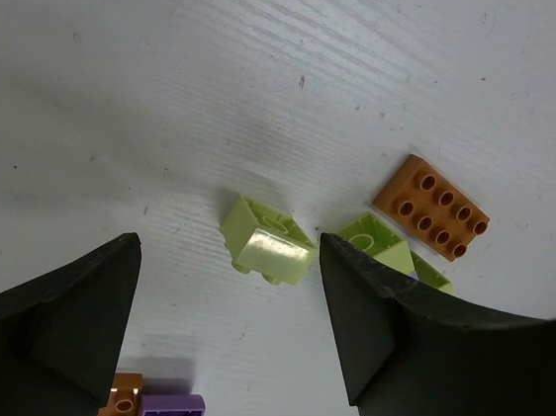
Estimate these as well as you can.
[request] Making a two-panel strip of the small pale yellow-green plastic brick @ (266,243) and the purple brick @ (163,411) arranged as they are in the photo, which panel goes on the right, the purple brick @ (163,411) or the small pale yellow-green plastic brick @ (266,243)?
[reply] The small pale yellow-green plastic brick
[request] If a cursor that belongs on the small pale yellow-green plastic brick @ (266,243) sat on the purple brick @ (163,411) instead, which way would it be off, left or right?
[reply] Left
